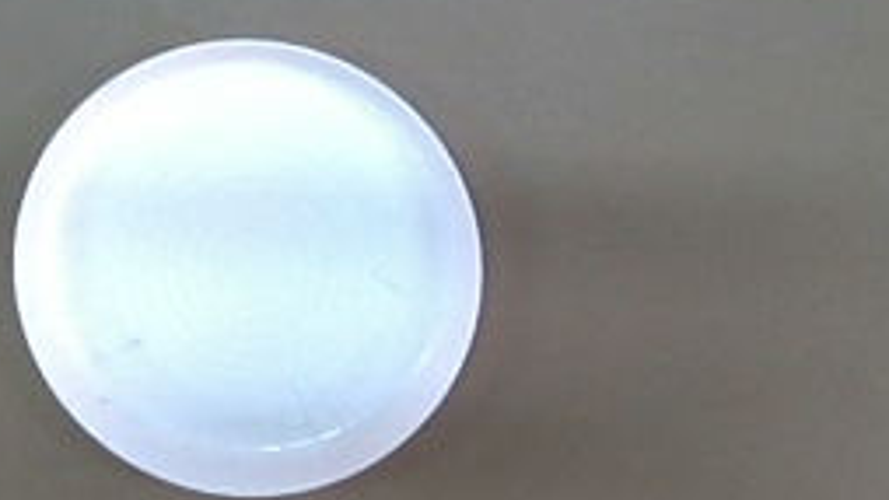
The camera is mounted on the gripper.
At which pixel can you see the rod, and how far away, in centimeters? not in view
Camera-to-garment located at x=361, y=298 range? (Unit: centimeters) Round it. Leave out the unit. not in the image
Not the length, the width: how wide is the white plate located at x=250, y=263? (Unit: centimeters) Round it. Leave out the unit. 18
